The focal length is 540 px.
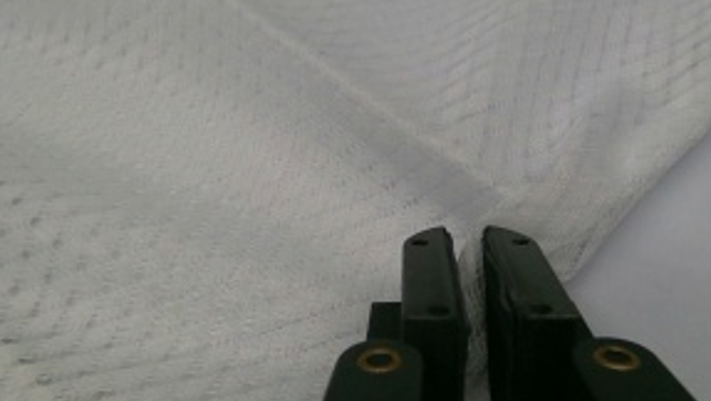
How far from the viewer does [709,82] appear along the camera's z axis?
0.142 meters

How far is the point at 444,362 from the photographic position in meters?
0.072

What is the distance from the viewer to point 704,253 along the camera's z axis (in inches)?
4.82

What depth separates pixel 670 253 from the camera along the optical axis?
0.406ft

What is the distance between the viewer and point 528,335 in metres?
0.069

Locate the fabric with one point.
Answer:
(201, 186)

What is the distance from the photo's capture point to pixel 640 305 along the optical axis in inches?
4.66
